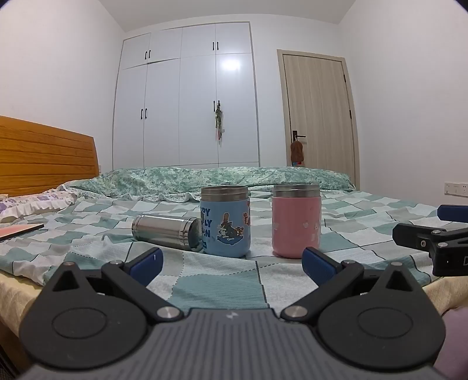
Q1. Sweeping your eyes right to left across the picture, which one do you see second, the pink cup seen at <296, 221> or the bare steel cup seen at <165, 231>?
A1. the bare steel cup

Q2. When shrinking the frame from the right edge only, which survives the crop longest, the pink cup seen at <296, 221> or the bare steel cup seen at <165, 231>?
A2. the bare steel cup

